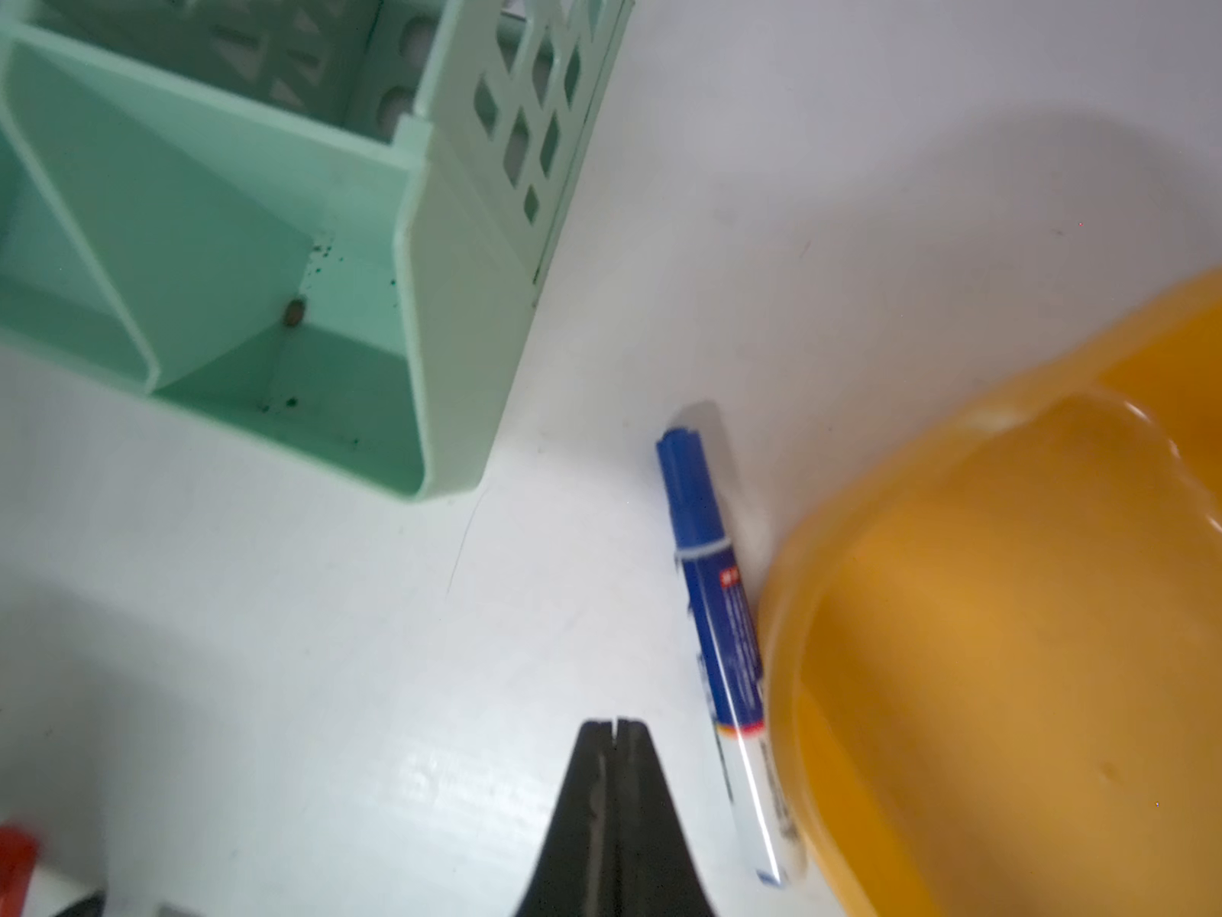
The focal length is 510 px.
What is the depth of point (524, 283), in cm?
15.3
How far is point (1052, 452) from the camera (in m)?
0.16
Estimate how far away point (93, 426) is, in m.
0.18
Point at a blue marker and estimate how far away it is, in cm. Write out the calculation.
Pixel: (702, 545)
Edge pixels: (702, 663), (759, 650)
Apparent size = sqrt((759 - 702)^2 + (663 - 650)^2) = 58 px
Real size: about 1.7 cm
Distance from the camera = focal length * real size / apparent size = 510 * 1.7 / 58 = 14.9 cm
